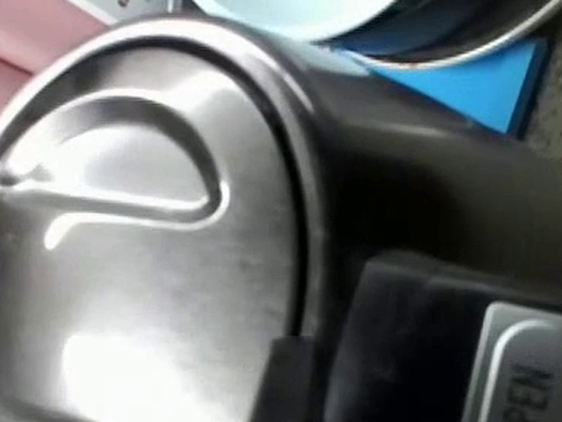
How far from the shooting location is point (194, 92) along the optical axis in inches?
7.66

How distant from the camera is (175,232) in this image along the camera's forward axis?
0.188m

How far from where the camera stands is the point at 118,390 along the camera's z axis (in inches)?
7.40

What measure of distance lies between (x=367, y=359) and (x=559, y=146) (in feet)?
0.947

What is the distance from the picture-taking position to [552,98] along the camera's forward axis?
1.419 ft

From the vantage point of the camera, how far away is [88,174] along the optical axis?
20.5 cm

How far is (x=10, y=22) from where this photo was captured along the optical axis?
1.359ft

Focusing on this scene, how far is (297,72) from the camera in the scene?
0.616 feet

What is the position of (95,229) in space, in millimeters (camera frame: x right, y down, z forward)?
(-33, 4, 200)

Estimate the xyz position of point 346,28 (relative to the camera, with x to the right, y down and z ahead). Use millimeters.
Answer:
(25, -66, 396)

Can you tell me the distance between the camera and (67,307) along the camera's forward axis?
0.654 feet

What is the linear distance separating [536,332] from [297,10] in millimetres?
295

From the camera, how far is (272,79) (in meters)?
0.186

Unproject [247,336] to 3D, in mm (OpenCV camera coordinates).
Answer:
(-5, 20, 174)
